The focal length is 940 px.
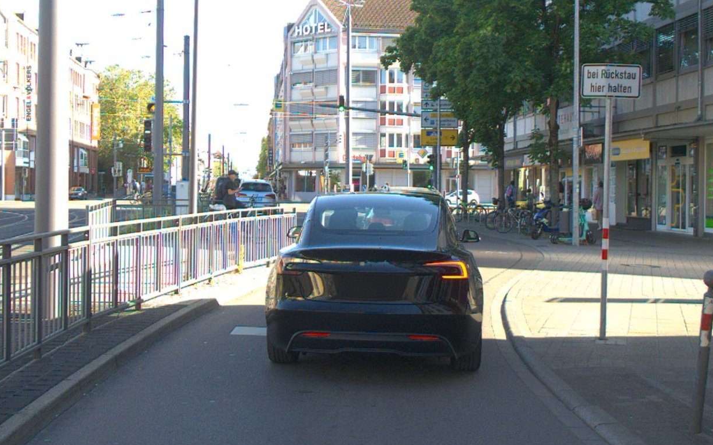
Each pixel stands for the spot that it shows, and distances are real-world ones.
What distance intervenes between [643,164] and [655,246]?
41.6 feet

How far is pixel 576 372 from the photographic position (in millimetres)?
7891

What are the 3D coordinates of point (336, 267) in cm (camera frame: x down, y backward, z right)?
(33, -729, -16)

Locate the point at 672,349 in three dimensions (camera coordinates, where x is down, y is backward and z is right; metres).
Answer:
(1.14, -9.07, 2.98)

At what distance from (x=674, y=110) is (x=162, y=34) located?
1734 centimetres

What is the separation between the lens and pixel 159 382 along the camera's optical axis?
7.26 metres

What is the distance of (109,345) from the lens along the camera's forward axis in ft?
26.4

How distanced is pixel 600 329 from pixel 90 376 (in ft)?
19.0

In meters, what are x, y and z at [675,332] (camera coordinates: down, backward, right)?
(1.10, -10.09, 3.35)

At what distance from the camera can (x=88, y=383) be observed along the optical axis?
22.1ft

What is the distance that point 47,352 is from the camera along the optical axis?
25.2 feet

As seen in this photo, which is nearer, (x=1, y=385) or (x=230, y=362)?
(x=1, y=385)

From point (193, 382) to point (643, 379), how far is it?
11.6ft

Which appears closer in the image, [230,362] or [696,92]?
[230,362]

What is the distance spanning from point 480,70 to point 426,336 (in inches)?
861

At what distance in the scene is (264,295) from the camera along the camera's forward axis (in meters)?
12.8

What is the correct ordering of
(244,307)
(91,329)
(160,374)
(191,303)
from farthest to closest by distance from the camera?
(244,307) > (191,303) > (91,329) > (160,374)

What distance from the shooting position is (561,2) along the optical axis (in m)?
27.6

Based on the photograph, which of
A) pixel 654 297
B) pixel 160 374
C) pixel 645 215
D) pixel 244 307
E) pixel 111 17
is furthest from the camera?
pixel 645 215

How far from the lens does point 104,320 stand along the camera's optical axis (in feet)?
31.2

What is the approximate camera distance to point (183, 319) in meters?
9.93

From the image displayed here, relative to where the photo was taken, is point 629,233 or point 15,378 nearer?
point 15,378

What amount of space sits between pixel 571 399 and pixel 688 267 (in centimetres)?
1261
